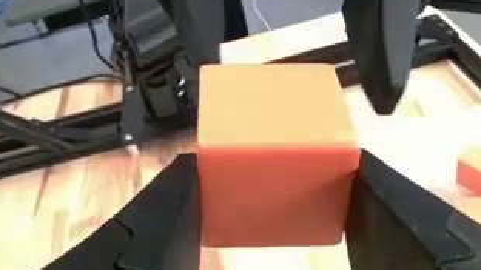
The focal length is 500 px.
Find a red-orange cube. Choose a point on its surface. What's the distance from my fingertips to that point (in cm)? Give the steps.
Where the fingertips would meet: pixel (268, 173), depth ≈ 10.9 cm
Red-orange cube: pixel (278, 141), depth ≈ 9.3 cm
Ahead = object depth - fingertip depth = 9.3 - 10.9 = -1.6 cm
Right of the fingertips ≈ 0.0 cm
Down from the fingertips ≈ -0.9 cm
Total distance = √(ahead² + right² + down²) = √((-1.6)² + 0.0² + (-0.9)²) = 1.8 cm
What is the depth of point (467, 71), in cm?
61.1
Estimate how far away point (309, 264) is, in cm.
44.9
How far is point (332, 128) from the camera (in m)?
0.10
